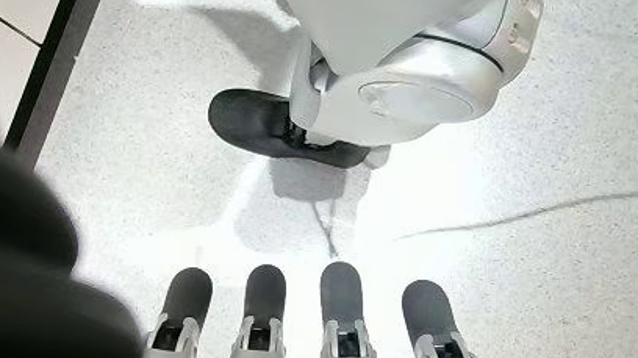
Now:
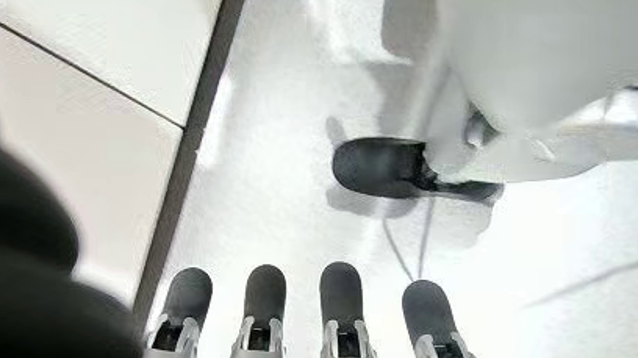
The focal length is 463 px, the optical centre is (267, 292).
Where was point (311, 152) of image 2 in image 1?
[186, 98]
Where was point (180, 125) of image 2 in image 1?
[36, 42]
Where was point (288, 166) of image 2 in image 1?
[163, 110]
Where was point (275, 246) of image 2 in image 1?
[145, 194]
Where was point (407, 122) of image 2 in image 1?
[285, 81]
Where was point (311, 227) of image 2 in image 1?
[183, 178]
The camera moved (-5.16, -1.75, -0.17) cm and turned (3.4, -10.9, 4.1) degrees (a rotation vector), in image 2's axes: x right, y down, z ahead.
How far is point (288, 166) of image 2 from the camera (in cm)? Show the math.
Same point in image 1: (163, 110)
Lens distortion: small
Without the rotation = (163, 110) rotated by (-3.4, 10.9, -4.1) degrees = (243, 150)
Disparity in x = 243 − 288 = -45 px
Pixels from centre = 243 − 267 = -24 px
Depth = (focal length × move right − pixels from centre × move ahead) / disparity = (463 × (-5.16) − (-24) × (-0.17)) / (-45) = (-2389.08 − 4.08) / (-45) = -2393.16 / (-45) = 53.2 cm
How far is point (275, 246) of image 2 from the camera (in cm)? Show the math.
Same point in image 1: (145, 194)
Lens distortion: small
Without the rotation = (145, 194) rotated by (-3.4, 10.9, -4.1) degrees = (231, 231)
Disparity in x = 231 − 275 = -44 px
Pixels from centre = 231 − 267 = -36 px
Depth = (focal length × move right − pixels from centre × move ahead) / disparity = (463 × (-5.16) − (-36) × (-0.17)) / (-44) = (-2389.08 − 6.12) / (-44) = -2395.2 / (-44) = 54.4 cm
